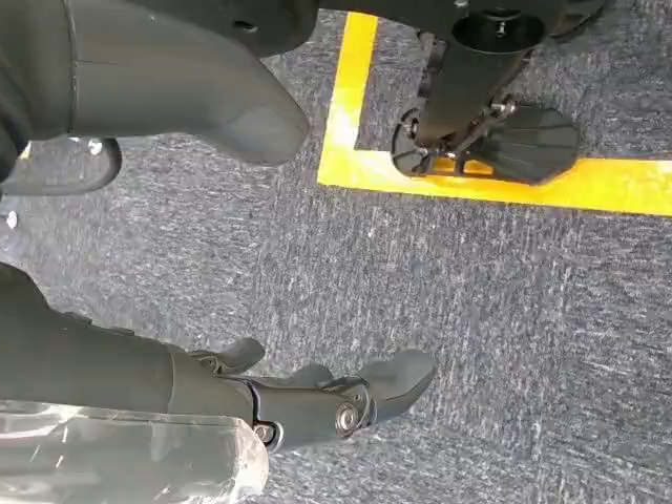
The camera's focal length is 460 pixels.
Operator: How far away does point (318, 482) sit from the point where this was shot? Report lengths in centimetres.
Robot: About 67.8 centimetres.
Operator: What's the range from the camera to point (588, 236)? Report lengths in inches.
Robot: About 21.0 inches.
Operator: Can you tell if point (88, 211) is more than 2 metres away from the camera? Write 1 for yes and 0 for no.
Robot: 0
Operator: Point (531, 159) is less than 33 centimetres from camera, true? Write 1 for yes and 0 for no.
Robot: 0
